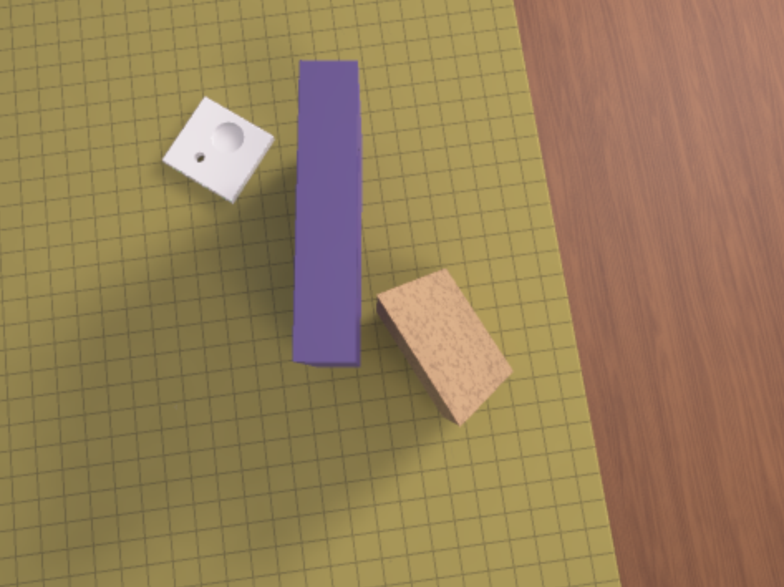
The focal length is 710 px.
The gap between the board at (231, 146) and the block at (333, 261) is 3.4 centimeters.
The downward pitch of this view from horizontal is 83 degrees.
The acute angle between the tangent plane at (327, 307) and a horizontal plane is 0 degrees.
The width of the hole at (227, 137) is 2.4 centimeters.
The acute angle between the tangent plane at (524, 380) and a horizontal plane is 0 degrees.
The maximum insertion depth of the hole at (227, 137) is 0.6 centimeters.
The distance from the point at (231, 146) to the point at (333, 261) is 20.0 centimeters.
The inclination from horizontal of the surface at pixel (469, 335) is 60 degrees.
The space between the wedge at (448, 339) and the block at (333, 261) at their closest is 1.1 centimeters.
